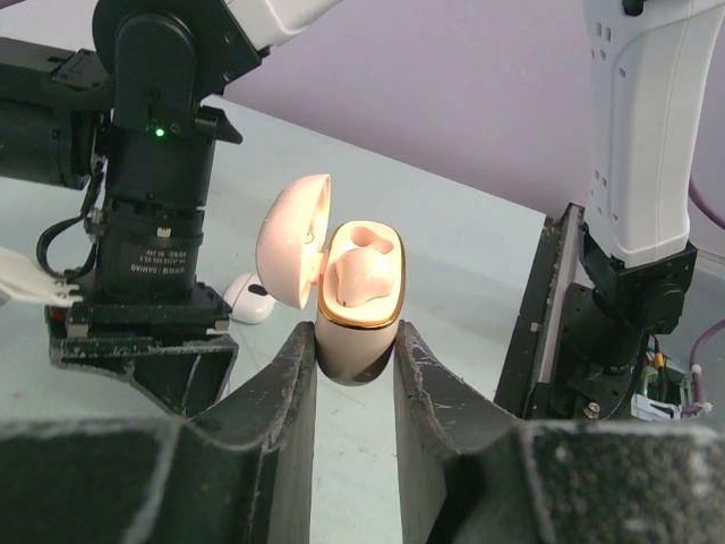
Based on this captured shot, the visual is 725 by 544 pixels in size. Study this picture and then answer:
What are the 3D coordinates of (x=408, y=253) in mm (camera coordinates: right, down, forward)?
(53, -22, 568)

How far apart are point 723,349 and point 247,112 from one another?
2.385ft

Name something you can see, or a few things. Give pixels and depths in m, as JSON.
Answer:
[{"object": "open charging case", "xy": [360, 295], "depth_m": 0.121}]

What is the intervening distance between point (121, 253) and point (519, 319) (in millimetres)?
393

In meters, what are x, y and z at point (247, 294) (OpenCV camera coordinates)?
(-0.103, 0.020, 0.437)

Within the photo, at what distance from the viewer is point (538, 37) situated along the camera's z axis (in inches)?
24.70

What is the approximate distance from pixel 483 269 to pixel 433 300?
3.71 inches

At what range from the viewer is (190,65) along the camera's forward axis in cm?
22.3

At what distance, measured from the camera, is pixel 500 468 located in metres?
0.045

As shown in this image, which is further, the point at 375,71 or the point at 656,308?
the point at 375,71

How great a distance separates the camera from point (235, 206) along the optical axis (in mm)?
582

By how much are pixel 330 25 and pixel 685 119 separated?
572mm

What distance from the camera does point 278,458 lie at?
6.3cm

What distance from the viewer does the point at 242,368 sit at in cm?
40.3

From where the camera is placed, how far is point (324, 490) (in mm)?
335

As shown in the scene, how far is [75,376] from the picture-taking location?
1.218 ft

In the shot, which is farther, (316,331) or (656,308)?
(656,308)

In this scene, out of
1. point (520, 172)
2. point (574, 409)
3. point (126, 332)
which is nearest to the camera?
point (126, 332)
